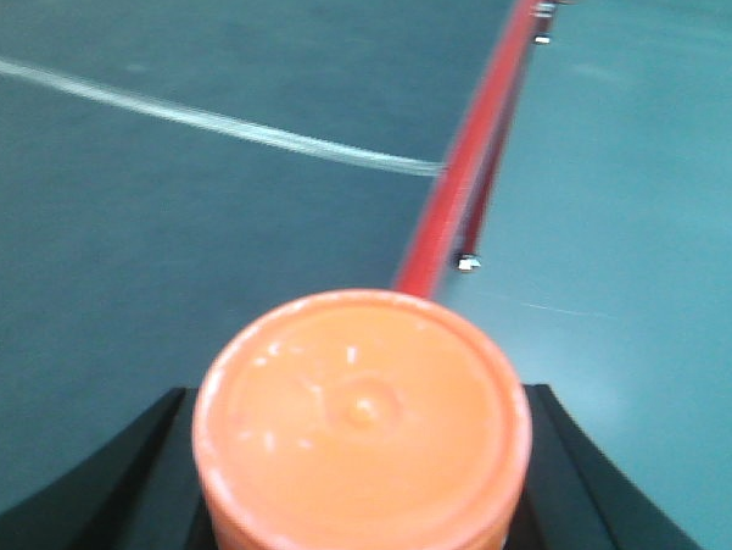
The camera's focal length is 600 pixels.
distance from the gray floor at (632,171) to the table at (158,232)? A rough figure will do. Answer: about 180 cm
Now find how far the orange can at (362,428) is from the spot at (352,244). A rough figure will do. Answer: about 50 cm
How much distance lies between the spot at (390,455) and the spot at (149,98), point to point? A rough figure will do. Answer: about 86 cm
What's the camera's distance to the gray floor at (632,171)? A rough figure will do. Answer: about 200 cm
